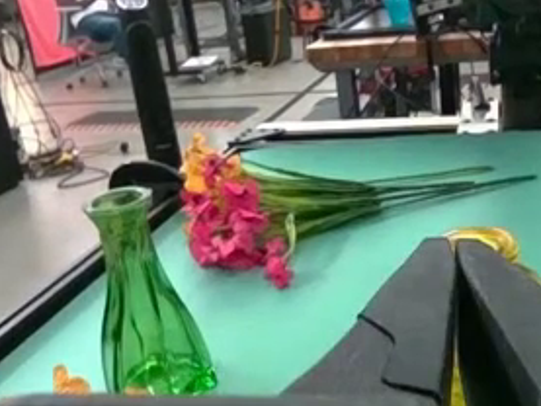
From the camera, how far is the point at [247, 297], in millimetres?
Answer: 519 mm
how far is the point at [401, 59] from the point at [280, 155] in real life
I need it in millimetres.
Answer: 1001 mm
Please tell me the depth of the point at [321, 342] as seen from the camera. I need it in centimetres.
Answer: 44.3 cm
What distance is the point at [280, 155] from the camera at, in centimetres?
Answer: 81.0 cm
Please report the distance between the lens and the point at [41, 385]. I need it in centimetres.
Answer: 45.2 cm
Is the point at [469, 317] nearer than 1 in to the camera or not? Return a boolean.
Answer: False
